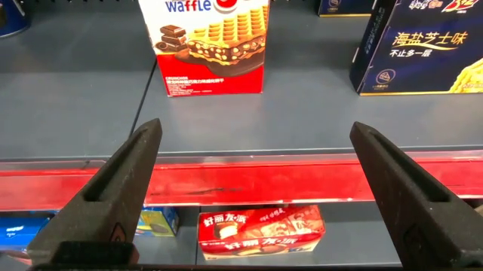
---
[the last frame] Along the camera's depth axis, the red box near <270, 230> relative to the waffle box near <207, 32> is farther.
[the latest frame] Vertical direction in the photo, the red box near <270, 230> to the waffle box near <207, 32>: up.
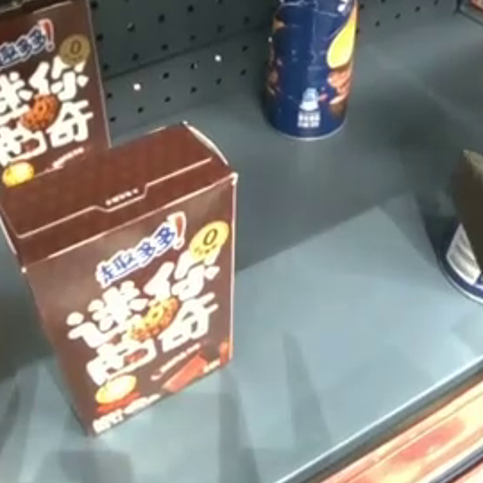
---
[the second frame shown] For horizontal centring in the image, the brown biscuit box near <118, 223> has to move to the right.
